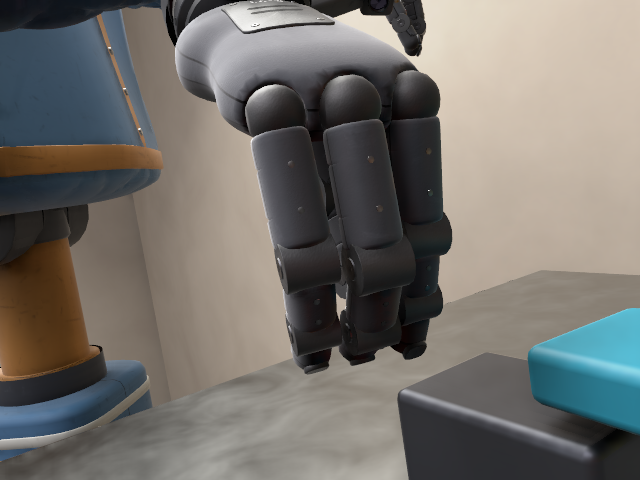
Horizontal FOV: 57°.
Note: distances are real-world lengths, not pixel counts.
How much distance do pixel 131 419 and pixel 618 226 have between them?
2.627ft

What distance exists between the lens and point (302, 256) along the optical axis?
0.567 feet

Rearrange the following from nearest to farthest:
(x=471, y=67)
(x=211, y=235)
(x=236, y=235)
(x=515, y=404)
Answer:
(x=515, y=404) < (x=471, y=67) < (x=236, y=235) < (x=211, y=235)

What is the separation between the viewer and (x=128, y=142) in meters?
0.671

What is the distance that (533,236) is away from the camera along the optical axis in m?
1.060

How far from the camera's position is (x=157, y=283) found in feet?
9.372

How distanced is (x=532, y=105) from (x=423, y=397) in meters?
0.879

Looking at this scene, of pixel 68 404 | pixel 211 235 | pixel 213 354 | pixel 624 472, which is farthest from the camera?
pixel 213 354

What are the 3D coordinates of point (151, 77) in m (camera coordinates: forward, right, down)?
(2.420, -0.692, -0.667)

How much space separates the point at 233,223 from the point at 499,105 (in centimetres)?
118.0

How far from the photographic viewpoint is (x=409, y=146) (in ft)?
0.610

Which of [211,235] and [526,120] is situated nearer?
[526,120]

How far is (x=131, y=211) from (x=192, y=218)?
76.0 cm

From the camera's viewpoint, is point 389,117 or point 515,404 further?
point 515,404

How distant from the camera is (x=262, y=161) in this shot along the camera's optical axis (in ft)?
0.568

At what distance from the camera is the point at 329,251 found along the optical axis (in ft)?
0.572

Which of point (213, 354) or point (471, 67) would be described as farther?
point (213, 354)

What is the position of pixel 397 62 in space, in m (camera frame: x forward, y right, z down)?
(0.187, 0.025, -0.056)

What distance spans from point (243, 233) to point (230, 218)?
9.7 centimetres

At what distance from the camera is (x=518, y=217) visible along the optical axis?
1079 mm

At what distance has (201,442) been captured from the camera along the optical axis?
37.1cm

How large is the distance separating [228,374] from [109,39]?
1794mm

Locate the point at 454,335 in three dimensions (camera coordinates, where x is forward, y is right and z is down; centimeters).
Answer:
(51.0, 11.6, 8.3)
